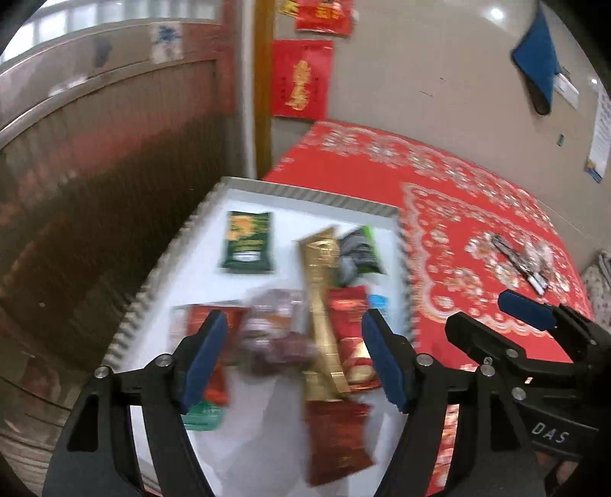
Prompt: What's the distance to the dark slatted wall at 96,210 from the camera position? Roughly is fine. Say it as you would aloud.
Response: Twenty-six centimetres.

Prompt: From this vantage point, how far off is the long gold packet at 321,297? Roughly is fine. Say it as you would aloud.
Response: Eighteen centimetres.

Prompt: How far is the red Golden Crown packet at 348,336 from where the picture was taken? Roughly is fine. Say it as you would aloud.
Response: Sixteen centimetres.

Prompt: How distant is the long gold packet at 321,297 from the black-and-green packet at 360,252? Roughly is fine. Say it as you would aloud.
Response: Six centimetres.

Prompt: Work out whether the green packet at 248,241 or the black-and-green packet at 360,252 is the more distant one.
Response: The green packet.

